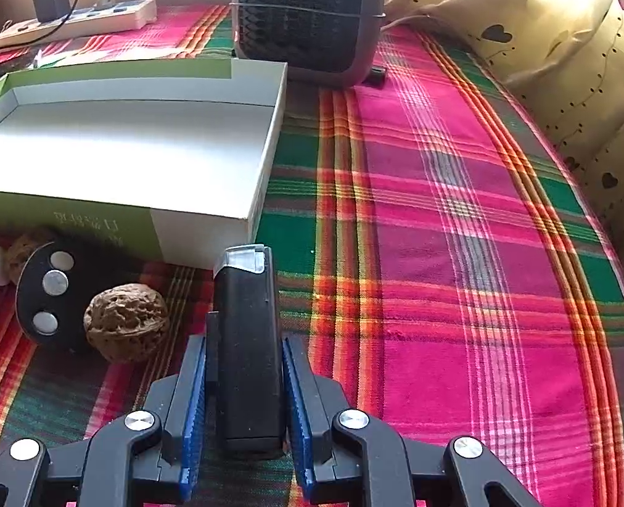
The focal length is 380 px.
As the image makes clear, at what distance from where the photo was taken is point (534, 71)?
0.41 metres

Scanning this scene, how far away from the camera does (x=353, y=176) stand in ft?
0.70

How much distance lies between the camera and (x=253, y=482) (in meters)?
0.11

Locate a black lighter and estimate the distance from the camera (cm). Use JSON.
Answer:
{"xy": [245, 332], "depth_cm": 10.6}

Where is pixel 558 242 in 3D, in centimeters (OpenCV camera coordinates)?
(15.9, -0.7, 20.5)

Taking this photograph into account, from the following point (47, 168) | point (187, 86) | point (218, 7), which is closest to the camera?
point (47, 168)

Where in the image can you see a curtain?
(614, 42)

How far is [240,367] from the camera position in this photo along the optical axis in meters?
0.10

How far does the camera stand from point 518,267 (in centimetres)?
18.6

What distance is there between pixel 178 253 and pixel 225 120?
0.12m

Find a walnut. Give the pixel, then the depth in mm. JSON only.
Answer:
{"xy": [127, 314], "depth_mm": 115}

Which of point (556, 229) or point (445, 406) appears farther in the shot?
point (556, 229)

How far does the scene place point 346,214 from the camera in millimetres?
192

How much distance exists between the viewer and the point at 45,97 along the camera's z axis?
0.24m

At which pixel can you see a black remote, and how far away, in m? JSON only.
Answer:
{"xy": [47, 295], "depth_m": 0.117}

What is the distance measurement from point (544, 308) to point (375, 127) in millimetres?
161

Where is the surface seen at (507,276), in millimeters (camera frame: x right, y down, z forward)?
(104, 12, 181)

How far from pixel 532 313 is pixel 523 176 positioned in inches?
4.88

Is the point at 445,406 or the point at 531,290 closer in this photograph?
the point at 445,406

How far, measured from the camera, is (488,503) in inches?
2.12

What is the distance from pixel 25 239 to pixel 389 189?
0.616ft
